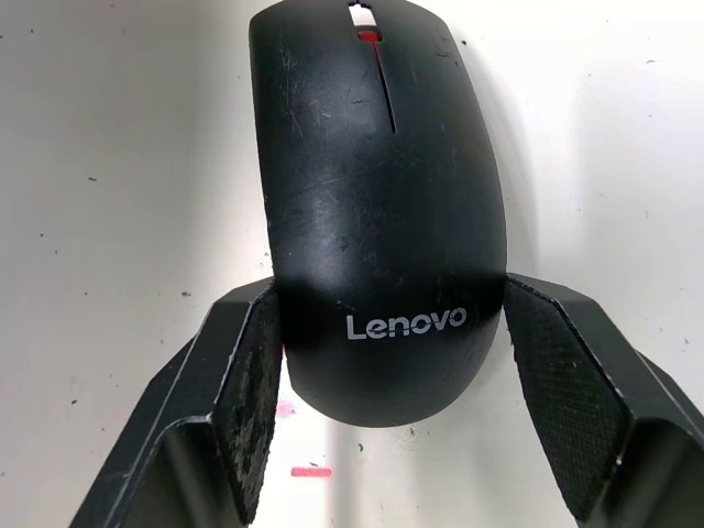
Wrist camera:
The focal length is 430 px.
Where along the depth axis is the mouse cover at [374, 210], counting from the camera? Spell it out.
Ten centimetres
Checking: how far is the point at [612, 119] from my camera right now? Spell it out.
Fifteen centimetres
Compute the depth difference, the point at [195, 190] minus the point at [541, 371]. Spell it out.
Six centimetres
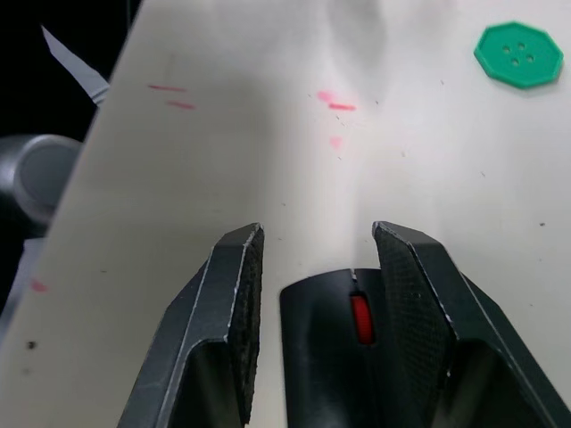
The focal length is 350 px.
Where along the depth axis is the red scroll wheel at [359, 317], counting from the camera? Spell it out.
Twelve centimetres
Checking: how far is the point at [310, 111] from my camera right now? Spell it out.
Nineteen centimetres
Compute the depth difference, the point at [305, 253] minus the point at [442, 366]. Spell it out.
Ten centimetres
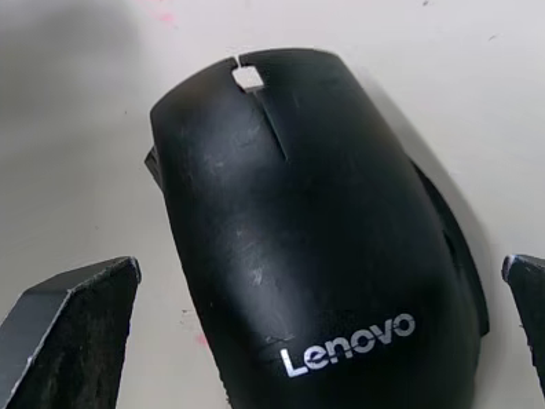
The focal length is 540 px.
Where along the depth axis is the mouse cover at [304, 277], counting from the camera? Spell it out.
Eleven centimetres
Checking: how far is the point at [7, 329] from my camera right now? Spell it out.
Seven centimetres
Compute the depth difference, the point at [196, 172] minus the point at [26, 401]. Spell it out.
Eight centimetres
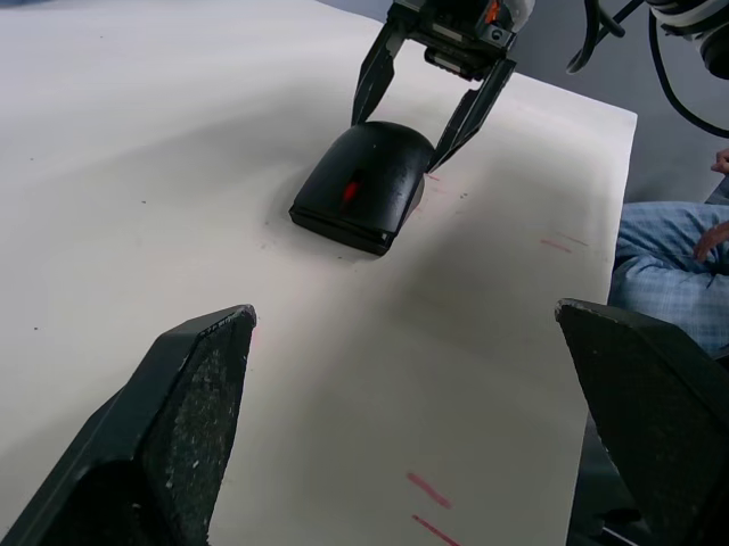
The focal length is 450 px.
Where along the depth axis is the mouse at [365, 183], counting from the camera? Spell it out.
Twenty-four centimetres
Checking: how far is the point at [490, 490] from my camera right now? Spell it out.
Fifteen centimetres
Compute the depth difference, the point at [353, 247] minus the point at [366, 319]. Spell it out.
Four centimetres
